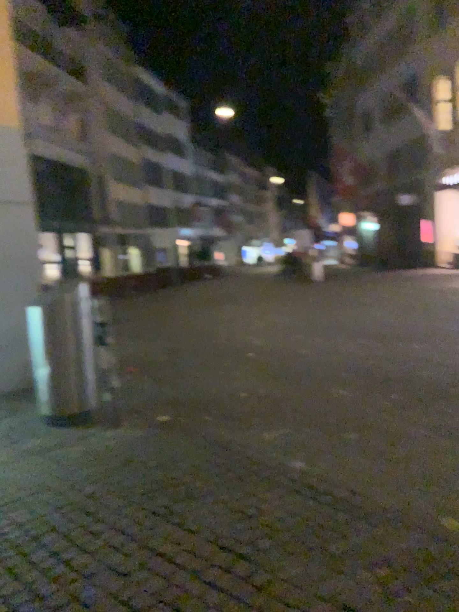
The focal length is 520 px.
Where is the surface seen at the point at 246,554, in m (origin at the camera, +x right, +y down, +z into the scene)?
(0.09, 1.24, 2.51)

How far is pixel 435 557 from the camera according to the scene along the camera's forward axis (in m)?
2.39

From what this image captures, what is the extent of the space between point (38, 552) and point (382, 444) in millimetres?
2301

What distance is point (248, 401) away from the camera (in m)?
4.81

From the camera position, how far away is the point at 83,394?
4.64 m

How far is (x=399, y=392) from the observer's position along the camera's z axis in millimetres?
4758

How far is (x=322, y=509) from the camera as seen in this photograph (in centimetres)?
287

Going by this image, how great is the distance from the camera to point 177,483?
3.31 meters

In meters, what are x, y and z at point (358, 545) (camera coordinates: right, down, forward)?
(0.63, 1.20, 2.52)

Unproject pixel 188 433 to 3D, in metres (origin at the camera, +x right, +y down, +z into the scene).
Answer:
(-0.32, 1.08, 4.17)

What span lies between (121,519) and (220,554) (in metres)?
0.69

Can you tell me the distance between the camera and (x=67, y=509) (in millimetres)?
3084

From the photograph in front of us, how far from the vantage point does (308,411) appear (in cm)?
444

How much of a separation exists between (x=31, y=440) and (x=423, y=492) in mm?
3053

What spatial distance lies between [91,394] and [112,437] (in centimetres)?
66

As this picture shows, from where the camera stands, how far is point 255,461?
3.55 m
